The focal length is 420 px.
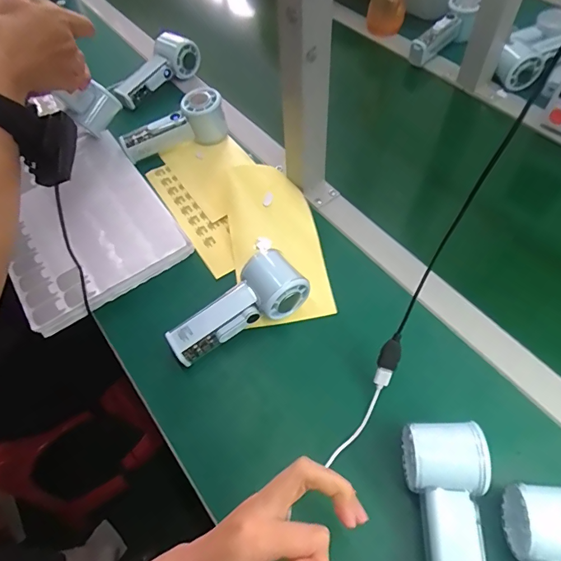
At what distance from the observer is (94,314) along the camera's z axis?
1.593ft

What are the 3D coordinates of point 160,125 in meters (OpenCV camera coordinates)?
(-0.172, -0.223, 0.604)

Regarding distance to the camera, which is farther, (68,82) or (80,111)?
(80,111)

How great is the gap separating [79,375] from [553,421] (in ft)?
1.924

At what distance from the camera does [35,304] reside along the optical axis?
479 millimetres

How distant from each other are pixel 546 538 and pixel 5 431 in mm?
674

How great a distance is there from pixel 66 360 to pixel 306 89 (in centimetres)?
46.5

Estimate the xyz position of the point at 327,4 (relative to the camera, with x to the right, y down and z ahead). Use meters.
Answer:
(0.043, -0.251, 0.382)

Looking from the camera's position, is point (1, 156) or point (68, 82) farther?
point (68, 82)

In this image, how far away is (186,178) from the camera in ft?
1.949

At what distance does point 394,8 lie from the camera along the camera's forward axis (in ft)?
2.451

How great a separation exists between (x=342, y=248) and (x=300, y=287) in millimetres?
87

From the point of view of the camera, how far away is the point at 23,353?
1.771 feet

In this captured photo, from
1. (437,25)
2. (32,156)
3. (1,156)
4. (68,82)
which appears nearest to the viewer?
(1,156)

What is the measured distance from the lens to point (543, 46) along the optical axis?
663 mm

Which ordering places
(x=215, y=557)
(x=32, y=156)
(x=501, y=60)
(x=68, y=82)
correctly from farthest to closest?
(x=501, y=60) > (x=68, y=82) > (x=32, y=156) > (x=215, y=557)

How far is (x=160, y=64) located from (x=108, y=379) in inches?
20.14

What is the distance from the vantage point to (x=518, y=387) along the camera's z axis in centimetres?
41.0

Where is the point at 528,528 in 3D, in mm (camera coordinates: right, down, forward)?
(181, 181, 306)

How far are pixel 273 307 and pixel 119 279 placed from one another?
19.1 cm

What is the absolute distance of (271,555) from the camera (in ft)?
0.779

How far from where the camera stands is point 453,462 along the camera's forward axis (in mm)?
328

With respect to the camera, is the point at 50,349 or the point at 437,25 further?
the point at 437,25
